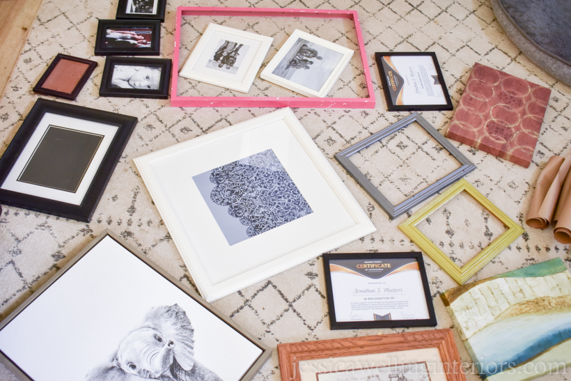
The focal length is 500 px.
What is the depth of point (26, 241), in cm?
159.3
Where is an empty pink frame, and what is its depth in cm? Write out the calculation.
Location: (269, 99)
Endpoints: (173, 59), (368, 69)
Span in pixels = √((368 − 173)² + (69 − 59)²) = 195 px
Real span ≈ 73.7 cm
Depth = focal length × real span ÷ span in pixels = 500 × 73.7 ÷ 195 = 189.0 cm
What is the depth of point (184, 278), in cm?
156.3
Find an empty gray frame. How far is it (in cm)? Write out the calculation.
Location: (423, 193)
Endpoints: (346, 169), (471, 162)
Span in pixels = √((471 − 346)² + (169 − 162)²) = 125 px
Real span ≈ 44.5 cm
Depth = focal length × real span ÷ span in pixels = 500 × 44.5 ÷ 125 = 178.0 cm
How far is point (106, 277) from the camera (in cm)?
151.5
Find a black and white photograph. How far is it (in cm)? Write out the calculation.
Location: (227, 58)
Endpoints: (180, 70), (269, 49)
Span in pixels = √((269 − 180)² + (70 − 49)²) = 91 px
Real span ≈ 35.6 cm
Depth = focal length × real span ÷ span in pixels = 500 × 35.6 ÷ 91 = 195.6 cm
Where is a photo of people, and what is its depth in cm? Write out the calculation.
Location: (308, 64)
Endpoints: (274, 69), (340, 59)
Span in pixels = √((340 − 274)² + (69 − 59)²) = 67 px
Real span ≈ 26.7 cm
Depth = focal length × real span ÷ span in pixels = 500 × 26.7 ÷ 67 = 199.3 cm
